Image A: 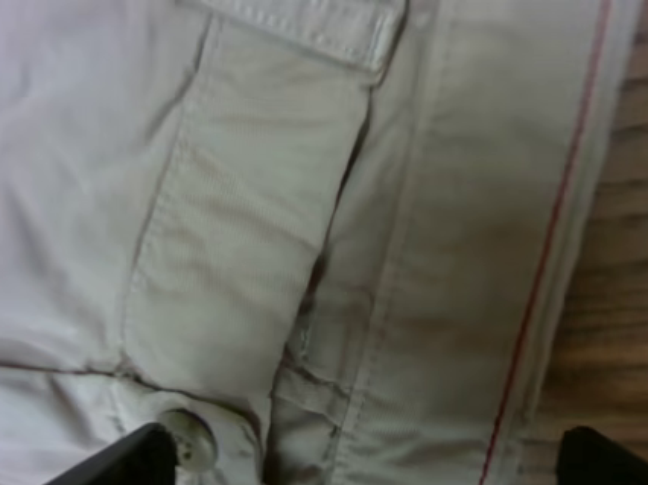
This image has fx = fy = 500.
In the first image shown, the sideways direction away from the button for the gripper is right.
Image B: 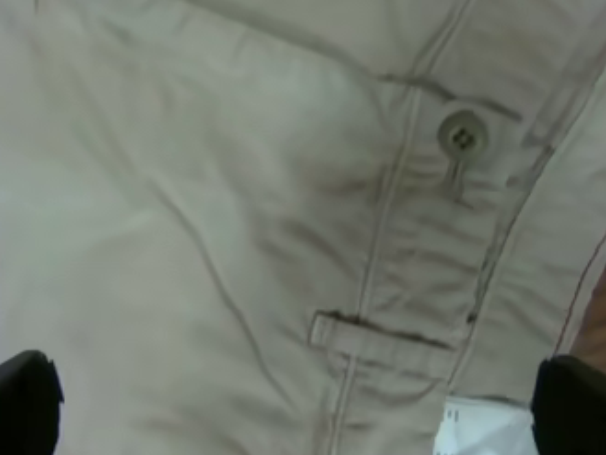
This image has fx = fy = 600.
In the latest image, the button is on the right.
